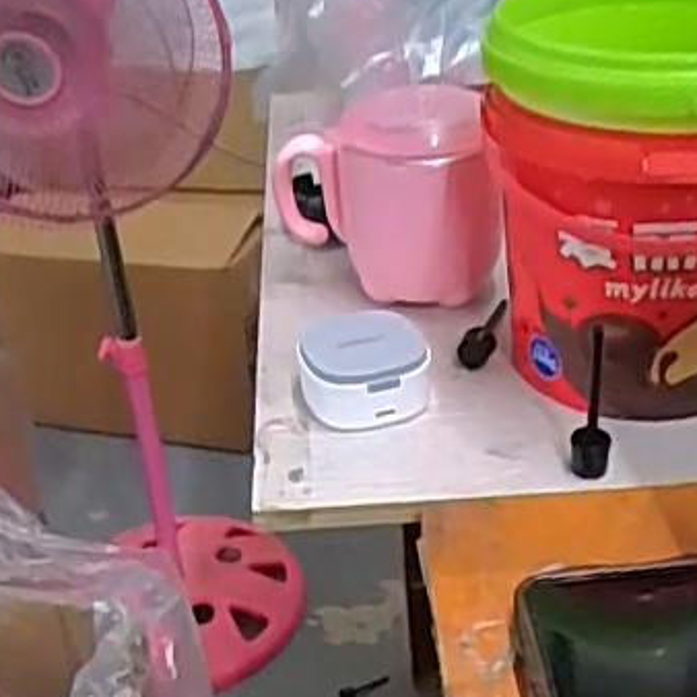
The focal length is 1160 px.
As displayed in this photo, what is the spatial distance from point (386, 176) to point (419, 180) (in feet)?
0.05

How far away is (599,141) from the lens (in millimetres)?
418

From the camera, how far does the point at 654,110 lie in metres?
0.40

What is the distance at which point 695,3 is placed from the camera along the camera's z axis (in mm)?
472

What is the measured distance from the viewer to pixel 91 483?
1639 millimetres

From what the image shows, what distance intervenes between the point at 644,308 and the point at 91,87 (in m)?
0.69

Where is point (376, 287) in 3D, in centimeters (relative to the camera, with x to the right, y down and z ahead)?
(1.5, -3.2, 61.5)

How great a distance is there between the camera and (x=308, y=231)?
0.60 m

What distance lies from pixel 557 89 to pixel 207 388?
1265 mm

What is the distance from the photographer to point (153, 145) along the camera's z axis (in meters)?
1.11

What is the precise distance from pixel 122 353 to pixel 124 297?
0.259 ft

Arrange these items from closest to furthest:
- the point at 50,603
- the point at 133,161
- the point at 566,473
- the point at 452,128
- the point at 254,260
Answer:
1. the point at 566,473
2. the point at 452,128
3. the point at 50,603
4. the point at 133,161
5. the point at 254,260

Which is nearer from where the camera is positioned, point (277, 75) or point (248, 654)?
point (277, 75)

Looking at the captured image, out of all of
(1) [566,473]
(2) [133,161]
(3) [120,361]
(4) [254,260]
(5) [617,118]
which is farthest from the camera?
(4) [254,260]

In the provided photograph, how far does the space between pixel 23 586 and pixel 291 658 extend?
571 mm

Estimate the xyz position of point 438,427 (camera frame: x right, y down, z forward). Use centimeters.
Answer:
(3.7, 3.3, 48.6)

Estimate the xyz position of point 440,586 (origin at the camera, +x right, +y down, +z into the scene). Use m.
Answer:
(0.032, 0.082, 0.402)

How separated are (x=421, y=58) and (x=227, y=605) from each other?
36.82 inches

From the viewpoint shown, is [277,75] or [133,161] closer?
[277,75]

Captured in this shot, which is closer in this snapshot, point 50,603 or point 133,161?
point 50,603

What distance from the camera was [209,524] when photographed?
1.50 m

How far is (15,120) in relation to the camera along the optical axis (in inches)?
40.05

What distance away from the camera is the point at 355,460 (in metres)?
0.47
